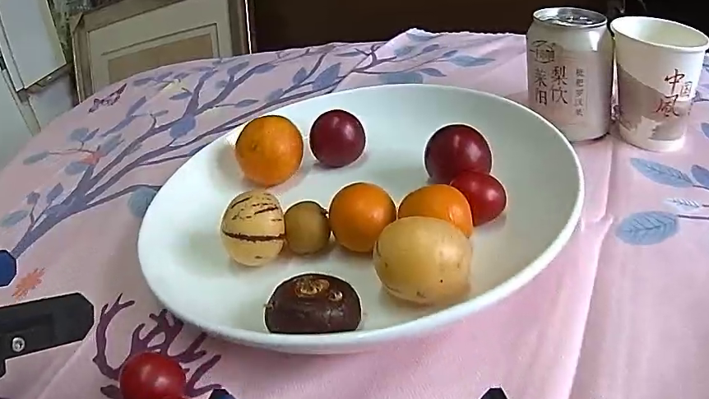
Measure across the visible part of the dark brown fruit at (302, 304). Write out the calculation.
True size ≈ 4.2 cm
Edge pixels: (265, 304), (360, 304)
Apparent size = 360 − 265 = 95 px
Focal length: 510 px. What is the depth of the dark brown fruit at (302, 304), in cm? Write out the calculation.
Depth = focal length × true size ÷ apparent size = 510 × 4.2 ÷ 95 = 22.5 cm
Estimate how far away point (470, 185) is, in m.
0.263
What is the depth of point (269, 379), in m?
0.228
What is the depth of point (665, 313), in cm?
20.8
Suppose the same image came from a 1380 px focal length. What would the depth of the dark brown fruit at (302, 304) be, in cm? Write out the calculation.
Depth = focal length × true size ÷ apparent size = 1380 × 4.2 ÷ 95 = 61.0 cm
